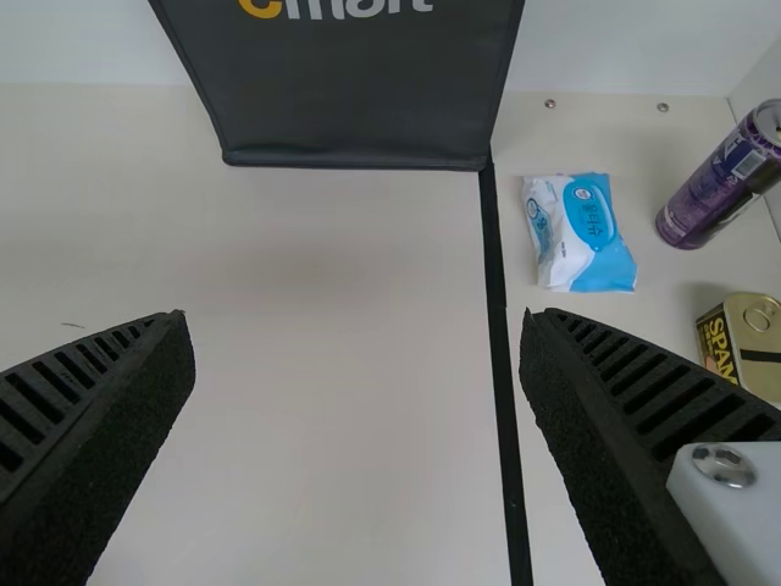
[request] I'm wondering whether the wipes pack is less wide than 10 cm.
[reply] yes
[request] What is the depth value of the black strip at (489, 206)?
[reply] 52.3 cm
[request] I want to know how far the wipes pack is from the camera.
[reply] 43.8 cm
